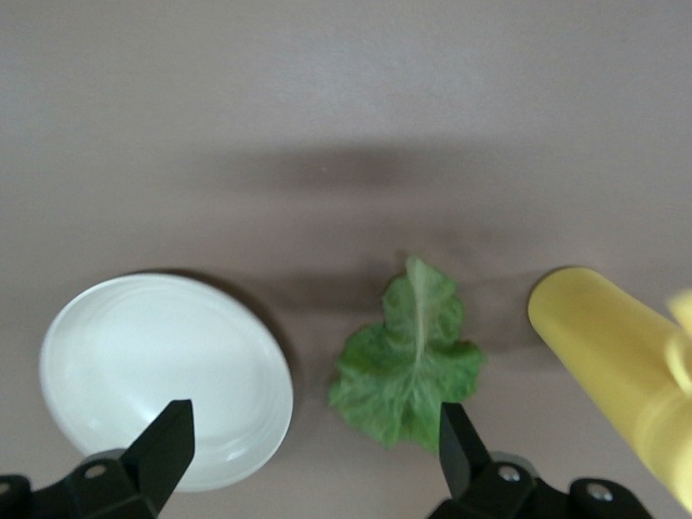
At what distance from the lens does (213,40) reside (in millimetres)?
273

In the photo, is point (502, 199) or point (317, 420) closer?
point (502, 199)

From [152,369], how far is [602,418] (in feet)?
1.253

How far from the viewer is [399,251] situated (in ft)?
1.031

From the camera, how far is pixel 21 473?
38.9 cm

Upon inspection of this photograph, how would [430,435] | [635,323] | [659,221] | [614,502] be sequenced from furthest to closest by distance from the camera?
1. [430,435]
2. [659,221]
3. [635,323]
4. [614,502]

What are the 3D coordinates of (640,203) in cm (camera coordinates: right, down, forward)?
(20.9, -4.1, 29.7)

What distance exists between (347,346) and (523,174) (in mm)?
184

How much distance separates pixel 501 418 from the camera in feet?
1.174

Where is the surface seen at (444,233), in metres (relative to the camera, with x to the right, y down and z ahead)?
(0.071, -0.021, 0.309)

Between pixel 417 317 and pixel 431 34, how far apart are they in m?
0.193

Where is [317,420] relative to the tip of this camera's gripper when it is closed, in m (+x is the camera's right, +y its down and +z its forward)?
(-0.016, 0.078, 0.199)

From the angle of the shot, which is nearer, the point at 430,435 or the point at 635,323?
the point at 635,323

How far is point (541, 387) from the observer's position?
1.138 ft

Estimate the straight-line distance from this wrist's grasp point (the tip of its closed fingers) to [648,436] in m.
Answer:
0.154

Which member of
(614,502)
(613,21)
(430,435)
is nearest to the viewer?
(614,502)

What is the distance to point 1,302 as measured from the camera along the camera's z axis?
33.6 centimetres

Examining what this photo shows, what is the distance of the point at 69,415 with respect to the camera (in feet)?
1.116

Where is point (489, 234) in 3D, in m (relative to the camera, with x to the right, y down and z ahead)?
(0.104, -0.020, 0.308)

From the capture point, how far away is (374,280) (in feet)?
1.056

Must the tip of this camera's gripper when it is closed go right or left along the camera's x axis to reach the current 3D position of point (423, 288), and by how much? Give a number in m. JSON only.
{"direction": "right", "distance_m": 0.065}

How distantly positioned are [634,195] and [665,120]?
0.051 meters

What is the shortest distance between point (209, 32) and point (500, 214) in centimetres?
23.4

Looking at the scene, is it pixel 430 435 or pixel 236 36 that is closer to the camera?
pixel 236 36

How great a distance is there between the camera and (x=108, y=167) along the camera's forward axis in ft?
0.986

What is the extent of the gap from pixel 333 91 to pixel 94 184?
0.614 feet

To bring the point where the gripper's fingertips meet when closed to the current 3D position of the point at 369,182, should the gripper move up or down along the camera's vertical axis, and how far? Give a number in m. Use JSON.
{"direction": "up", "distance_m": 0.116}
